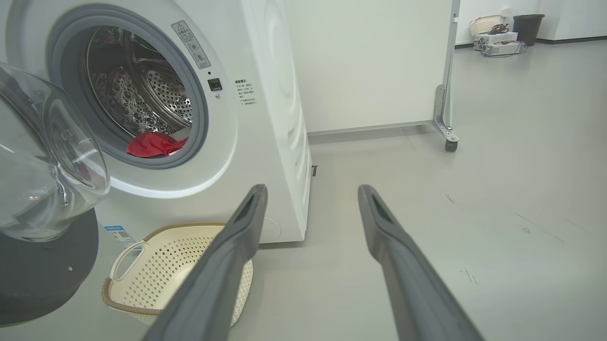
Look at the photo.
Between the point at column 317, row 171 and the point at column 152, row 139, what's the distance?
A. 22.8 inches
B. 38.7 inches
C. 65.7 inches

A

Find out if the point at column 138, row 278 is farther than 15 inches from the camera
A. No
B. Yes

B

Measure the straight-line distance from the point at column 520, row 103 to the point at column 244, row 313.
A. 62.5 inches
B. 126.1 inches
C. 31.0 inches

A

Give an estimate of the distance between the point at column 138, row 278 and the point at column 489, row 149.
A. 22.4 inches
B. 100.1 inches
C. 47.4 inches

C

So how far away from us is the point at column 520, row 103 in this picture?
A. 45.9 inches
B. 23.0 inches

A

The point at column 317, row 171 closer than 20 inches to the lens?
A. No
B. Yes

A

